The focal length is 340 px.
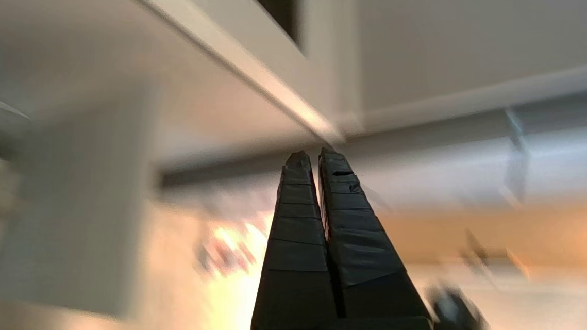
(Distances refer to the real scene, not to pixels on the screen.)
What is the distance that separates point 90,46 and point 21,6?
9.2cm

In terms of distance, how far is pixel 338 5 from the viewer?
88.8cm

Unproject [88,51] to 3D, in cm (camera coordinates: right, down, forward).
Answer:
(-32.0, -17.6, 51.5)

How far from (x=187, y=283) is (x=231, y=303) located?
0.938 feet

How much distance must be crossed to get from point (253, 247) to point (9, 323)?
33.40 inches

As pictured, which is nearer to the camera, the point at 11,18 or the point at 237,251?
the point at 11,18

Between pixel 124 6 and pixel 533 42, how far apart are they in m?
0.69

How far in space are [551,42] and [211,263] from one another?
1343 mm

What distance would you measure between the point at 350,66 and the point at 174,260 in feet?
3.23

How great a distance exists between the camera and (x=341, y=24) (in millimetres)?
862

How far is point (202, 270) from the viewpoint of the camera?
140.6 cm

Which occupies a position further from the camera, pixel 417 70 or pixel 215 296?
pixel 215 296

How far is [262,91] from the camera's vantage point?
0.63m

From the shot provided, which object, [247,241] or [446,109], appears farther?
[247,241]

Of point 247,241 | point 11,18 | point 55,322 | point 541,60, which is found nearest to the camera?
point 11,18

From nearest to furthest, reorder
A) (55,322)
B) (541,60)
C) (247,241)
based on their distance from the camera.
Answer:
1. (541,60)
2. (55,322)
3. (247,241)

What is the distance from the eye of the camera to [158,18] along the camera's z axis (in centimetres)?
46.2

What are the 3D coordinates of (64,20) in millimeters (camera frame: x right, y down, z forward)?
(-316, -199, 454)

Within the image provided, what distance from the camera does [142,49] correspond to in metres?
0.52

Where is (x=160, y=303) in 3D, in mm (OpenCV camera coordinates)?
(-496, 515, 1209)

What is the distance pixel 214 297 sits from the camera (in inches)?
56.48

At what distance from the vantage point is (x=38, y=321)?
0.88m

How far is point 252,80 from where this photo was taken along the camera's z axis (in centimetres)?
59.5
